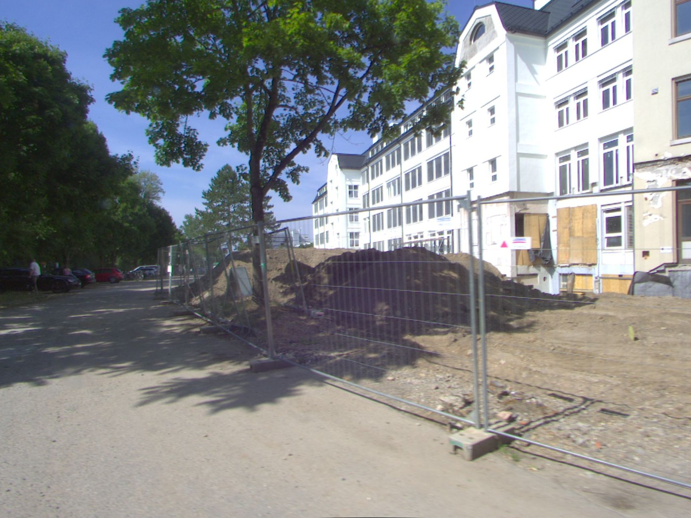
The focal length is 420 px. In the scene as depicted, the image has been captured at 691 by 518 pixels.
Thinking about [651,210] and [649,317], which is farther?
[651,210]

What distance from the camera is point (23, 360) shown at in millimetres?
6945

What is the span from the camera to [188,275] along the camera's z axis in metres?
12.2

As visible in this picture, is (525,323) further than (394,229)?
No

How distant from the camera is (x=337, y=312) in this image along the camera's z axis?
1134cm

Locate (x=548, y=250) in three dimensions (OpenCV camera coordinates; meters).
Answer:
(14.98, -0.63, 30.45)

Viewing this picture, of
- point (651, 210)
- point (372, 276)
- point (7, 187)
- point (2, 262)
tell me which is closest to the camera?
point (372, 276)

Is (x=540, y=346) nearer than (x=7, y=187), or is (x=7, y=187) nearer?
(x=540, y=346)

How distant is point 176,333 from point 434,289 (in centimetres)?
659

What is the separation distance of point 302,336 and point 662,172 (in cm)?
1825

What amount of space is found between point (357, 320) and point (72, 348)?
228 inches

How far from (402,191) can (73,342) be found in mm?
51154

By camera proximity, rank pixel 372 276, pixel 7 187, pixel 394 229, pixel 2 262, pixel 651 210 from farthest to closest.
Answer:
pixel 394 229 > pixel 2 262 > pixel 651 210 > pixel 7 187 > pixel 372 276

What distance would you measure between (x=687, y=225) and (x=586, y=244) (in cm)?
632

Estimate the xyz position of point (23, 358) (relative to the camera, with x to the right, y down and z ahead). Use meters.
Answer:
(-5.11, 1.53, 7.02)

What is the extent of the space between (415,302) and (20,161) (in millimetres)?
15166

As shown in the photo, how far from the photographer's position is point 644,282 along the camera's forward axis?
59.7 ft

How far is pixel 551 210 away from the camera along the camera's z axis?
30.9m

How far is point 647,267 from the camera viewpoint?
59.8ft

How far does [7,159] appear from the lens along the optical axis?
1510 cm

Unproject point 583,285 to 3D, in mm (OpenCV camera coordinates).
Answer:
(16350, 1791, 28207)

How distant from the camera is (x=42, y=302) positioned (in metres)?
17.2

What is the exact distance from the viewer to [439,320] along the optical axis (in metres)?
10.6
